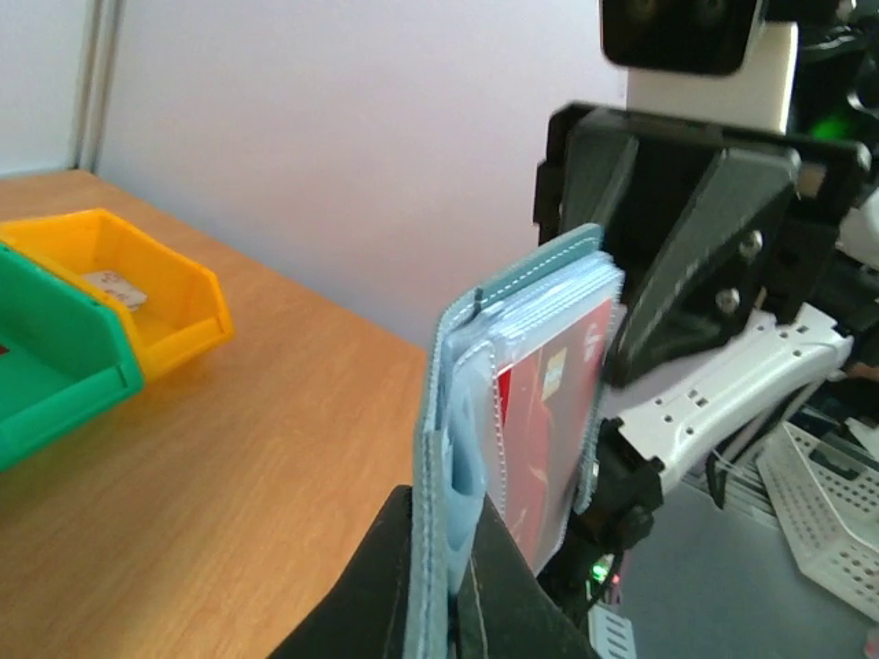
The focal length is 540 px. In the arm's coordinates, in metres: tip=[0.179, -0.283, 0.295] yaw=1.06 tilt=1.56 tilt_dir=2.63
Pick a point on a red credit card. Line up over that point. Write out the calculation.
Red credit card: at (547, 390)
Where the gripper would land: (438, 515)
Gap right in the image ≈ 0.016 m
Gap up in the image ≈ 0.024 m
Image right, in the arm's axes = (cos(yaw), sin(yaw)) = (cos(1.06), sin(1.06)) = (0.489, 0.872)
Image up, in the arm's axes = (-sin(yaw), cos(yaw)) = (-0.872, 0.489)
Move = gap right × image right + gap up × image up = 0.016 × (0.489, 0.872) + 0.024 × (-0.872, 0.489) = (-0.013, 0.026) m
Goal = tip + move = (0.179, -0.283) + (-0.013, 0.026) = (0.166, -0.257) m
Length of the move = √((-0.013)² + 0.026²) = 0.029 m
Already lined up (within 0.02 m)? 0.029 ≥ 0.02, so no
